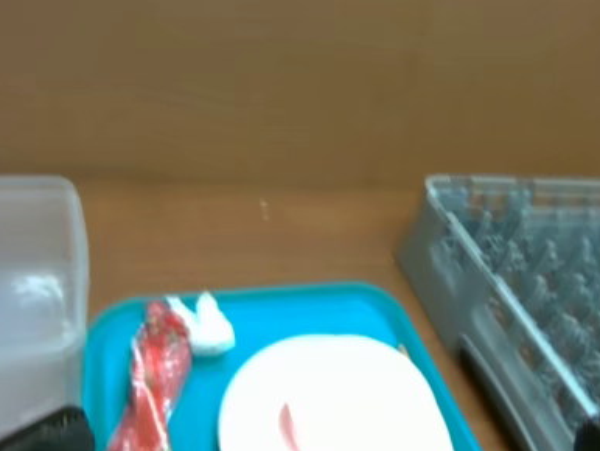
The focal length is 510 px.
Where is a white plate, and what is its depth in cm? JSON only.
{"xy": [350, 394], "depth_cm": 42.9}
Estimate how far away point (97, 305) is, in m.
0.47
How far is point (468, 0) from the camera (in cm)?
57.7
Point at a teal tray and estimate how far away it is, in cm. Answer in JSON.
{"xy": [373, 307], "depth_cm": 54.0}
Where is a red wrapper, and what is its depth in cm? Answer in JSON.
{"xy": [150, 402], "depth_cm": 36.7}
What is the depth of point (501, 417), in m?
0.47
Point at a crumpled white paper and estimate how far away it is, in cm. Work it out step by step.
Pixel: (207, 324)
Opposite edges: (188, 328), (222, 311)
Apparent span = √((222 - 188)² + (328 - 311)²) = 38 px
Physical span ≈ 3.3 cm
Depth = focal length × physical span / apparent span = 510 × 3.3 / 38 = 44.3 cm
